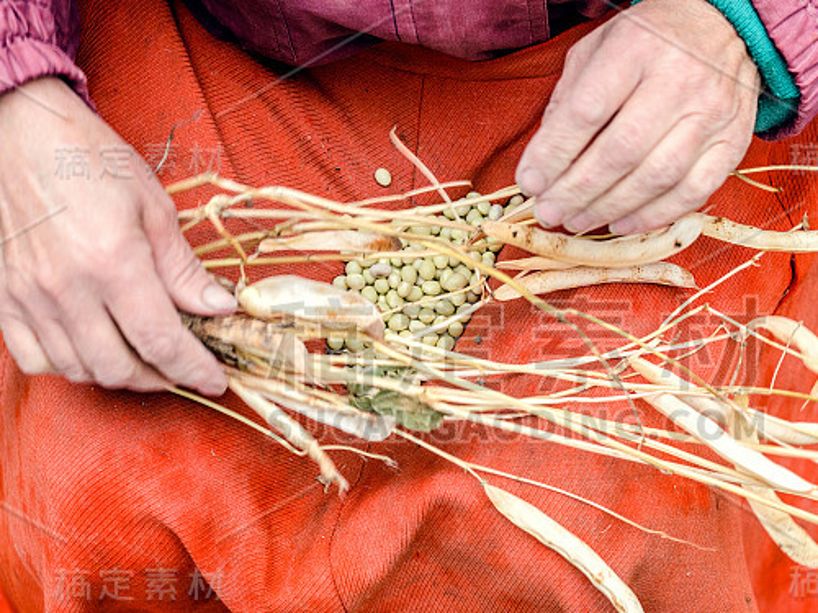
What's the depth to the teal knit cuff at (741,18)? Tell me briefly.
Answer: Depth: 63.0 centimetres.
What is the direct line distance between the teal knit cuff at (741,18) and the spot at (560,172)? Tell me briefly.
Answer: Looks like 11.0 centimetres.
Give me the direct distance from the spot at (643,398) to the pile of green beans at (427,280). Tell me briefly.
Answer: About 12.5 centimetres, straight-line.
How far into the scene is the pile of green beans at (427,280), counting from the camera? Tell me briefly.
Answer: It's about 69.6 centimetres away.
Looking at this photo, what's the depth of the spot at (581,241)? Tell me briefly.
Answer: It's about 66.1 centimetres away.
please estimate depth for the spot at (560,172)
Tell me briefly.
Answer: About 62.1 centimetres from the camera.
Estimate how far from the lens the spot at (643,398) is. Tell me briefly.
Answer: That's 67.1 centimetres.
